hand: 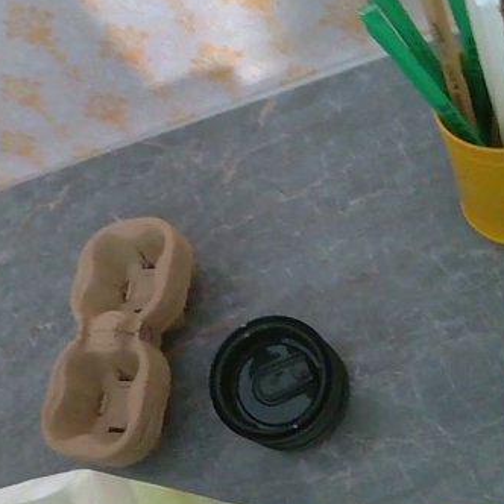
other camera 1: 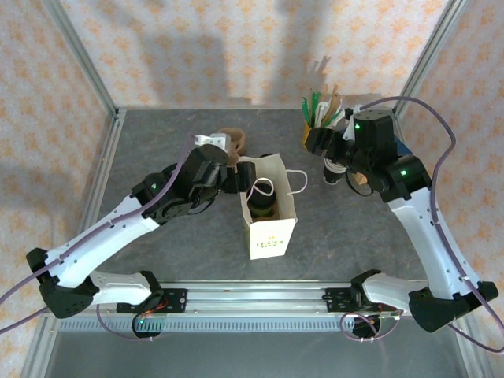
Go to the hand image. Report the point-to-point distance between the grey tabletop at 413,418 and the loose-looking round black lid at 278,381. They're about 98 mm apart.
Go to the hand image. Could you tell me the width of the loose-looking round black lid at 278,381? Just about 100 mm.
